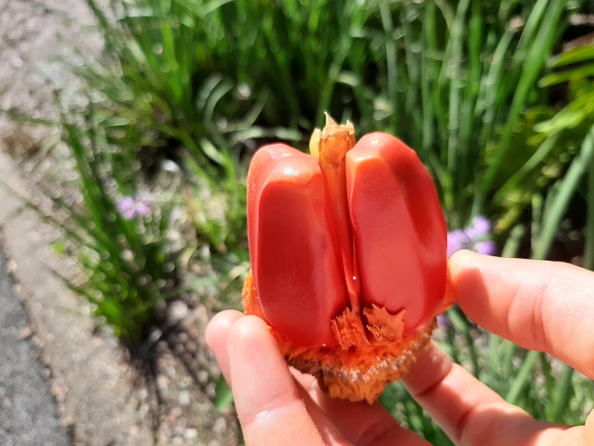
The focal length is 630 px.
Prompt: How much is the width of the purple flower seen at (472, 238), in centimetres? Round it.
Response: Around 3 cm.

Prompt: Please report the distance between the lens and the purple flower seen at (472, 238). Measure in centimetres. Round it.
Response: Around 44 cm.

